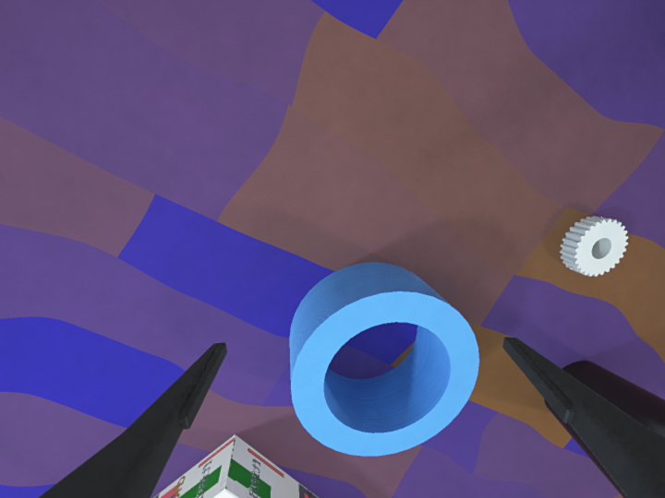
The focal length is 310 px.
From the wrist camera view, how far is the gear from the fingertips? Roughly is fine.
219 millimeters

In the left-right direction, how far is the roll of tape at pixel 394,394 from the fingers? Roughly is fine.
right by 32 millimeters

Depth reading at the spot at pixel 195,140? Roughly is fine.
170 millimeters

